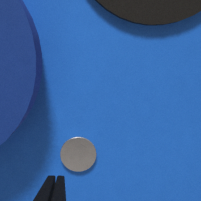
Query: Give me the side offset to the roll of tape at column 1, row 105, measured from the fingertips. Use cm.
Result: Left: 3cm
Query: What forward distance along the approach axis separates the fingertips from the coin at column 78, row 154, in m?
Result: 0.04m
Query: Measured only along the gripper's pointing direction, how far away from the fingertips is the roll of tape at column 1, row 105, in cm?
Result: 2cm
